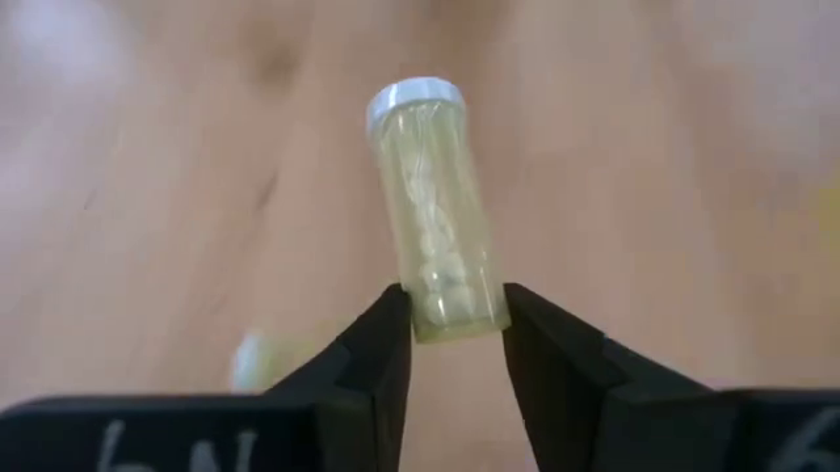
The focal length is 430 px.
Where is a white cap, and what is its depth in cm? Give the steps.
Location: (418, 89)
Edge pixels: (368, 112), (455, 85)
Apparent size = sqrt((455 - 368)^2 + (112 - 85)^2) = 91 px
Actual size: about 2.4 cm
Distance = focal length * actual size / apparent size = 430 * 2.4 / 91 = 11.3 cm
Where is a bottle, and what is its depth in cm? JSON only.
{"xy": [450, 282], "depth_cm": 9.8}
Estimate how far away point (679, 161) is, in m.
0.234
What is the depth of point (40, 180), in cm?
20.7
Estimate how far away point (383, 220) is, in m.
0.210
